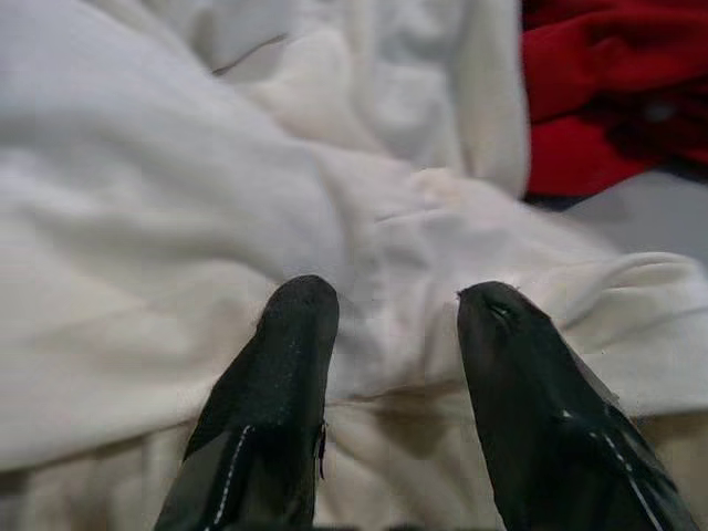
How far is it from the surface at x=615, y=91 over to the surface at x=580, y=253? 58 mm
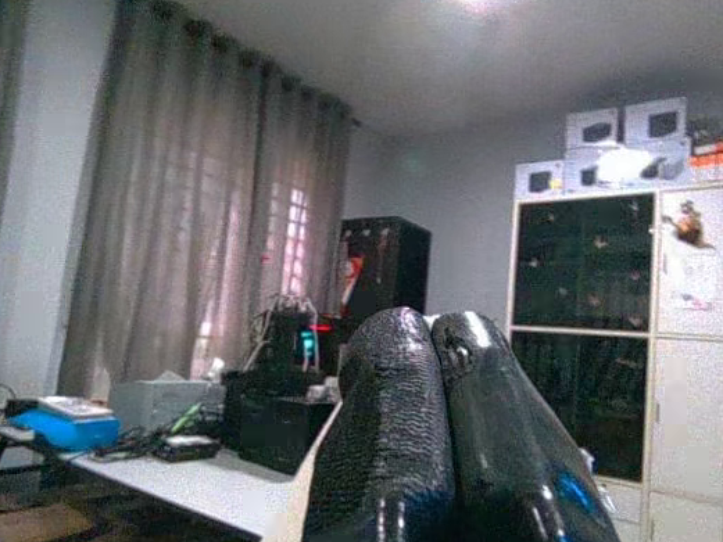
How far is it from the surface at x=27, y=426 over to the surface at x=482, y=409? 1554 mm
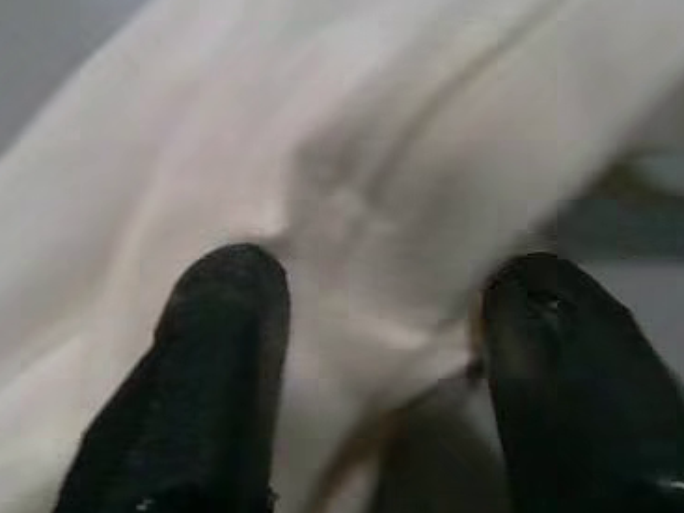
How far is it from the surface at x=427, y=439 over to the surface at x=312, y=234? 32 mm
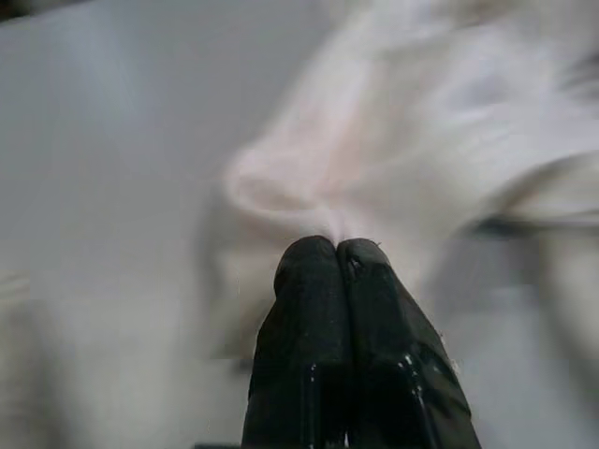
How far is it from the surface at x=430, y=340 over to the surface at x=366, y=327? 11 mm
